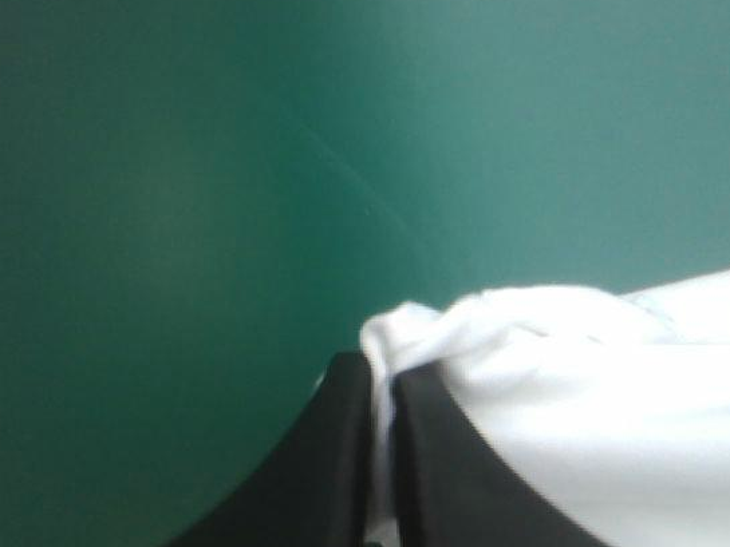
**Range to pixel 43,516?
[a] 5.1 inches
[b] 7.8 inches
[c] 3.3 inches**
b

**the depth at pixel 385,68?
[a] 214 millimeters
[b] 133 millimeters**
a

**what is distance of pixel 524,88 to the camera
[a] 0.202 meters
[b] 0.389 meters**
a

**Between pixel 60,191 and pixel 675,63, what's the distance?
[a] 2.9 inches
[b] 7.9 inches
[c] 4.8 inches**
b

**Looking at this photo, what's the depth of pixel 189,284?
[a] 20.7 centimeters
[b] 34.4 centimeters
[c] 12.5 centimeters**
a

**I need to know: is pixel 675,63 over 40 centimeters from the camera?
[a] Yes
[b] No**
b

